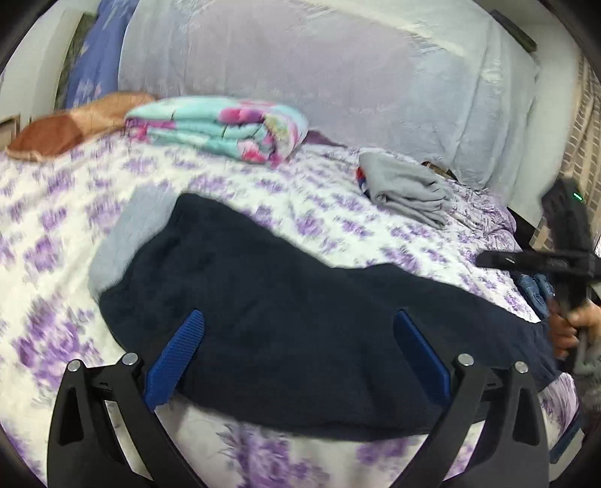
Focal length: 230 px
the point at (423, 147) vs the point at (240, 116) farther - the point at (423, 147)
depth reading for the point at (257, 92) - 0.708 m
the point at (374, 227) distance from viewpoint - 0.375 m
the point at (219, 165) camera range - 0.384 m
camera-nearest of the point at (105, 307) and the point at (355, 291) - the point at (105, 307)
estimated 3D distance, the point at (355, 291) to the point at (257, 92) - 0.831 m
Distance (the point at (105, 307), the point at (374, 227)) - 0.374 m
